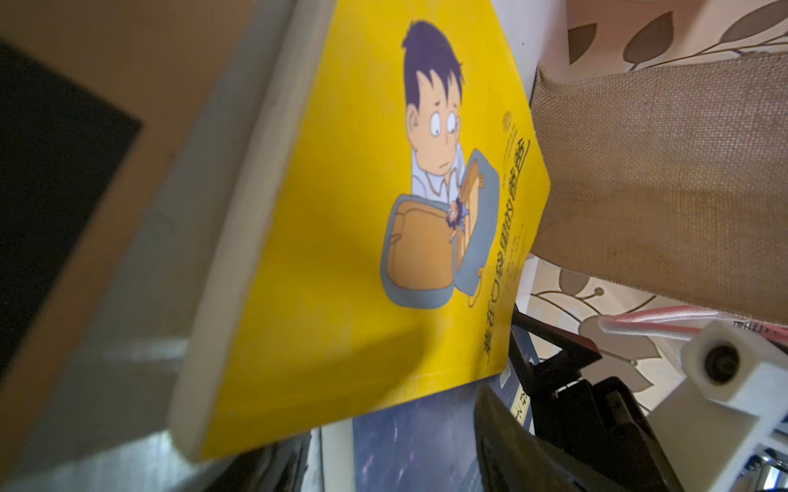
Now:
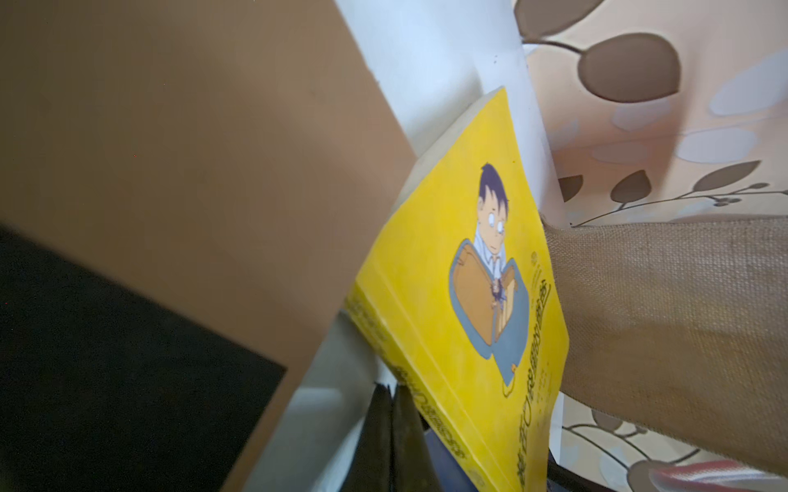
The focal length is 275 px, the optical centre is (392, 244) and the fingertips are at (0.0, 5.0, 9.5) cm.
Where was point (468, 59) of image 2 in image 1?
out of view
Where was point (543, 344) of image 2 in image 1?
[516, 210]
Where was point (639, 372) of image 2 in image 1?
[611, 233]
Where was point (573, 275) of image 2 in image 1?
[565, 139]
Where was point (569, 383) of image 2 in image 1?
[543, 248]
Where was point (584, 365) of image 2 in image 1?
[560, 231]
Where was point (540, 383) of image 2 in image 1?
[511, 251]
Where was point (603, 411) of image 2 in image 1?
[571, 268]
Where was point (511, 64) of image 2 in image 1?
out of view
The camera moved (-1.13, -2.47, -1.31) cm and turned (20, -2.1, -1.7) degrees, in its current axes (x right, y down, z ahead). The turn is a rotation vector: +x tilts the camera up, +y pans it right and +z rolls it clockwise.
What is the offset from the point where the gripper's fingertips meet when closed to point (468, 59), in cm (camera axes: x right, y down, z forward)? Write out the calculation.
Same point in image 1: out of view, so can't triangulate
Depth ≈ 15.7 cm
Right of the camera ≈ 4.3 cm
Down from the camera ≈ -9.9 cm
Offset = (right, down, depth) - fingertips = (4.3, -9.9, 15.7) - (0.0, 5.0, 9.5) = (4.3, -14.9, 6.2) cm
If I closed now, would that point be between the fingertips? no
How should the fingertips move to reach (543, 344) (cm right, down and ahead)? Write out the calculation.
Same point in image 1: (516, 210)
Lens distortion: small, but non-square pixels can throw off triangulation
Depth ≈ 19.1 cm
Right of the camera ≈ 10.5 cm
Down from the camera ≈ 6.5 cm
Offset = (right, down, depth) - fingertips = (10.5, 6.5, 19.1) - (0.0, 5.0, 9.5) = (10.5, 1.5, 9.6) cm
If I closed now, would that point be between the fingertips? no
